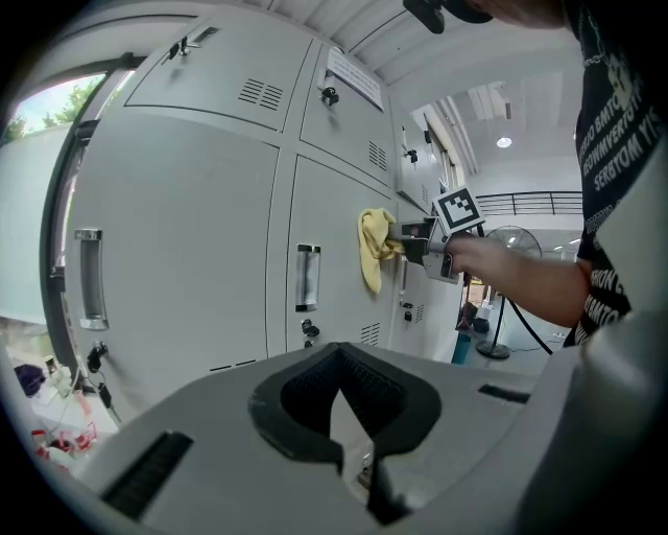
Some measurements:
The scene depth at the spot at pixel column 401, row 364 is 69mm.
A string stretched from the spot at pixel column 358, row 241 to the spot at pixel column 434, row 350 would measure 807mm.
From where the picture was taken, the spot at pixel column 434, row 350 is about 711mm away.
